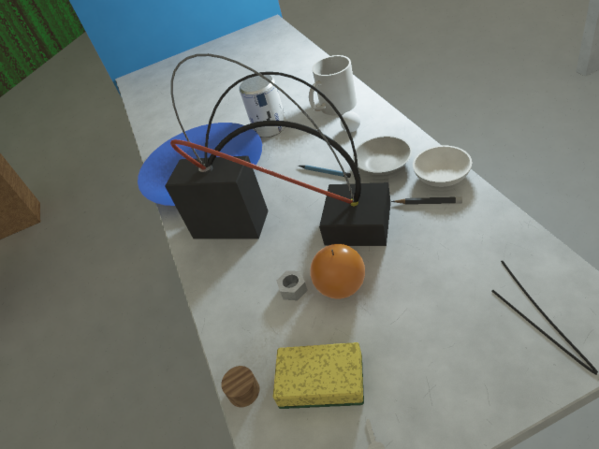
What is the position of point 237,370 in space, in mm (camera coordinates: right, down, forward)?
(-79, 186, 624)

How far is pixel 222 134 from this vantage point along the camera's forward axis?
1052 millimetres

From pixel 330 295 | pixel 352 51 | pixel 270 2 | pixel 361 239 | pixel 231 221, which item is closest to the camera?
pixel 330 295

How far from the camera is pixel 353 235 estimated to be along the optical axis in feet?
2.45

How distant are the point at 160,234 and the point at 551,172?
1452 millimetres

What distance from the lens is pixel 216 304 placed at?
744 millimetres

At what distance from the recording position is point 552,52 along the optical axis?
2.22m

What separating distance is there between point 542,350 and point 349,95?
622mm

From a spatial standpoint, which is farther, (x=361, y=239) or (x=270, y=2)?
(x=270, y=2)

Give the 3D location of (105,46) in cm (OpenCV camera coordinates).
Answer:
(-53.1, -48.8, 134.6)

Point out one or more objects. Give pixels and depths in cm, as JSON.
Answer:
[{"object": "sponge", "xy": [319, 376], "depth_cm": 59.2}, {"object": "can", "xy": [262, 104], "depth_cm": 97.0}, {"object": "ball", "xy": [351, 121], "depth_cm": 95.0}]

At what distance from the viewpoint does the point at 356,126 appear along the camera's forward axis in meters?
0.96

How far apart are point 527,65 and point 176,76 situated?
1.63m

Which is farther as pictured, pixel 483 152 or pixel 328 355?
pixel 483 152

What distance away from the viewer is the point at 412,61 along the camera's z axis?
2432mm

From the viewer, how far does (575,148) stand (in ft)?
5.79

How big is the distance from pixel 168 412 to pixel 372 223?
968mm

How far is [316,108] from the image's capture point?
100.7 cm
